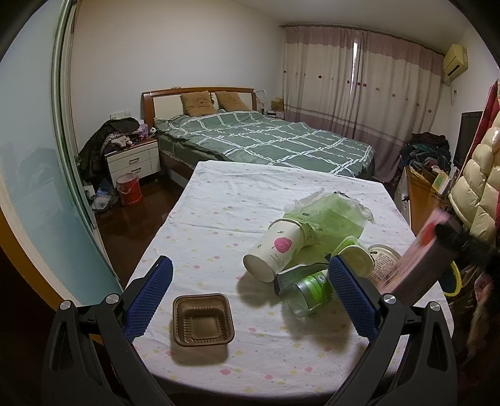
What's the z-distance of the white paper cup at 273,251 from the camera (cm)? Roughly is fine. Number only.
25

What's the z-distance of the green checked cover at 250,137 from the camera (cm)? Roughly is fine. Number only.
165

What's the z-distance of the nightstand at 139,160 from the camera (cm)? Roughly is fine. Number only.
171

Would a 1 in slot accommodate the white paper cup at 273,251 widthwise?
no

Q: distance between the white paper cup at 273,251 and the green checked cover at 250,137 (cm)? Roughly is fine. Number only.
155

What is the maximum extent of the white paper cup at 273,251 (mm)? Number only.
105

